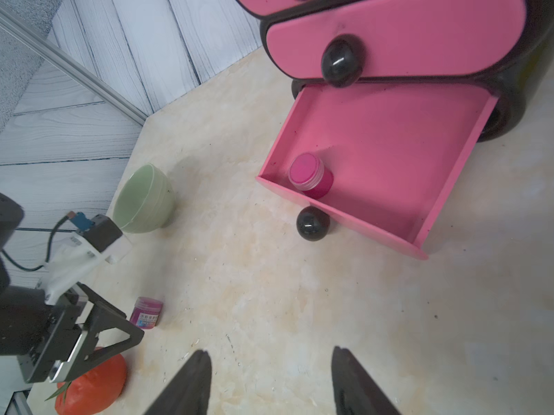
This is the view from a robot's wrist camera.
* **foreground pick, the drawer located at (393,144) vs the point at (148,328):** The drawer located at (393,144)
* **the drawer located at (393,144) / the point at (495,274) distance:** 112 millimetres
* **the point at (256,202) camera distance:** 296 millimetres
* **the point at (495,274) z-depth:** 150 millimetres
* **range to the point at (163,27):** 478 millimetres
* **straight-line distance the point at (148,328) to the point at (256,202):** 212 millimetres
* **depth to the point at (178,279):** 322 millimetres
